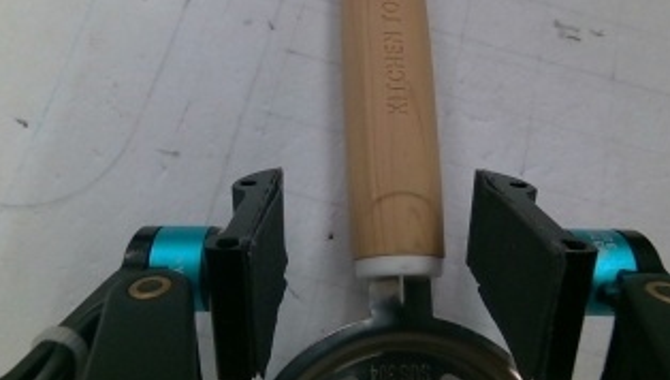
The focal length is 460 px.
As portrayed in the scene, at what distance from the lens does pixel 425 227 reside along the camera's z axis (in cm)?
10.3

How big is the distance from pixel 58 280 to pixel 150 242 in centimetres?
5.7

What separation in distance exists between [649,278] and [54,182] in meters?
0.129

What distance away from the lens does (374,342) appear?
0.284 ft

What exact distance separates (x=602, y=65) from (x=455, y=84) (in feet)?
0.155

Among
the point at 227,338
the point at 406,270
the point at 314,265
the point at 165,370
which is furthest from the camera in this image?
the point at 314,265

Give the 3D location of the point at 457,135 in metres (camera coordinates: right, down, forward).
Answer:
(0.034, -0.015, 0.130)

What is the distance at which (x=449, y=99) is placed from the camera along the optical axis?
0.434 feet

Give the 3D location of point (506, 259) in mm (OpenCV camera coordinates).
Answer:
(30, 12, 82)

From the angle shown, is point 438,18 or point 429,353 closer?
point 429,353

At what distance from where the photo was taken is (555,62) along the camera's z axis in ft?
0.453

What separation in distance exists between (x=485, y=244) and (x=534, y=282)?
0.73 inches

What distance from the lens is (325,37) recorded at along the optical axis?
0.438ft

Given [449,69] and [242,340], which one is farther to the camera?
[449,69]

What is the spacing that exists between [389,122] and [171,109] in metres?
0.059

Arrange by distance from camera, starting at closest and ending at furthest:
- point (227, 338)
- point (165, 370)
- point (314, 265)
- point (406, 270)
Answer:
point (165, 370) < point (227, 338) < point (406, 270) < point (314, 265)

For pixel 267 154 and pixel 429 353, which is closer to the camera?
pixel 429 353

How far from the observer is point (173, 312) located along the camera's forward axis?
59 millimetres

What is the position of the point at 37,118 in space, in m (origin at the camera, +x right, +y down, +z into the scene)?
(-0.079, -0.019, 0.121)

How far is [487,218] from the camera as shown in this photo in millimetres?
90

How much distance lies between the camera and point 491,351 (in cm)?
8.7

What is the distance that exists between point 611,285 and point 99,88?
0.414ft

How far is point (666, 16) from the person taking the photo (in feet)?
0.477
